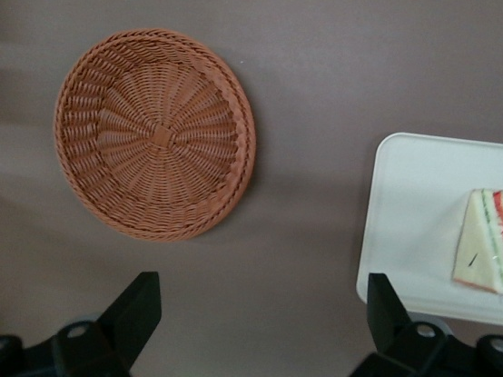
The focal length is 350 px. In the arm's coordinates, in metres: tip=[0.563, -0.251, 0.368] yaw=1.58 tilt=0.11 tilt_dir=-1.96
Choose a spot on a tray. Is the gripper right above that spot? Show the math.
Tray: at (409, 204)
Where the gripper would land: (308, 168)
Offset right in the image ≈ 0.148 m
Offset up in the image ≈ -0.052 m
Image right, in the arm's axes = (cos(yaw), sin(yaw)) = (cos(1.58), sin(1.58)) = (-0.009, 1.000)
Image up, in the arm's axes = (-sin(yaw), cos(yaw)) = (-1.000, -0.009)
Move = offset right × image right + offset up × image up = 0.148 × (-0.009, 1.000) + (-0.052) × (-1.000, -0.009) = (0.051, 0.148) m
New position = tip + move = (0.563, -0.251) + (0.051, 0.148) = (0.614, -0.103) m
Length of the move = √(0.051² + 0.148²) = 0.157 m
Lined up (within 0.02 m)? 0.157 ≥ 0.02, so no
